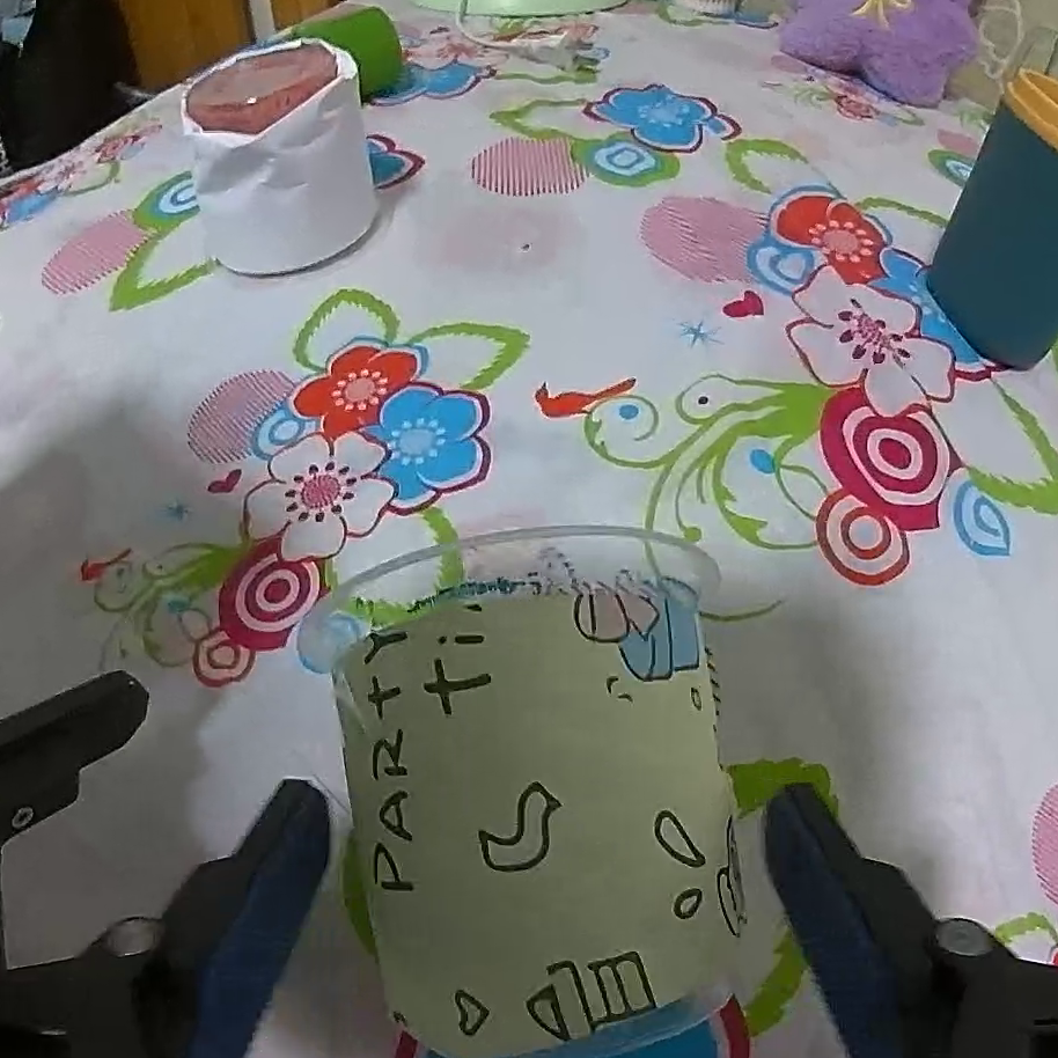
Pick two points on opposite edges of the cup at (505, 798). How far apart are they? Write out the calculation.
Real size ≈ 5.5 cm
Edges: (352, 812), (726, 779)
Size in the image = √((726 − 352)² + (812 − 779)²) = 375 px
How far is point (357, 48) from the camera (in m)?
0.269
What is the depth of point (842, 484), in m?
0.194
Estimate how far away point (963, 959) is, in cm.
6.6
